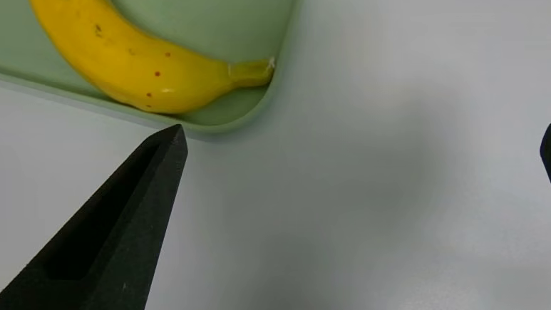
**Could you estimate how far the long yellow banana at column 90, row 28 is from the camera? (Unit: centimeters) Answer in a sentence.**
The long yellow banana at column 90, row 28 is at a depth of 21.3 cm.

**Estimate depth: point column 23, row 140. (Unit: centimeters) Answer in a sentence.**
The photo places point column 23, row 140 at a depth of 25.5 cm.

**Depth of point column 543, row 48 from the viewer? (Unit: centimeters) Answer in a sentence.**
The distance from the camera to point column 543, row 48 is 21.4 cm.

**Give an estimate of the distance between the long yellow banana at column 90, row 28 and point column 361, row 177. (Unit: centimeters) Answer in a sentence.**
The distance of the long yellow banana at column 90, row 28 from point column 361, row 177 is about 14.0 cm.

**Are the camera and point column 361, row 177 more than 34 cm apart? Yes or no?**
No

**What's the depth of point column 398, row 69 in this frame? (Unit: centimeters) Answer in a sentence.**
Looking through the camera, point column 398, row 69 is about 22.5 cm away.

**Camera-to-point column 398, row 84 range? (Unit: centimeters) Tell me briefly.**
The scene depth at point column 398, row 84 is 22.4 cm.

